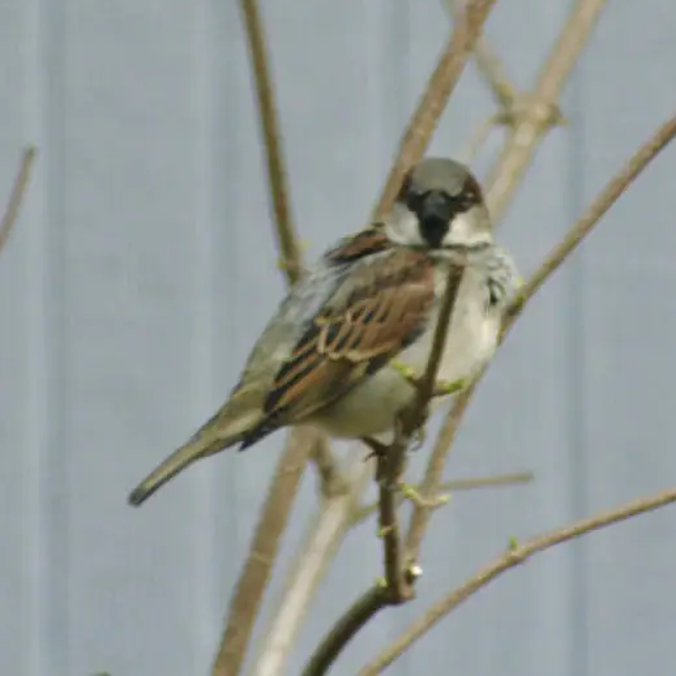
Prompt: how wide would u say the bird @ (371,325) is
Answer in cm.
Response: about 6 centimetres

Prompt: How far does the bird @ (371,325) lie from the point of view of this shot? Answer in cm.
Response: about 68 centimetres

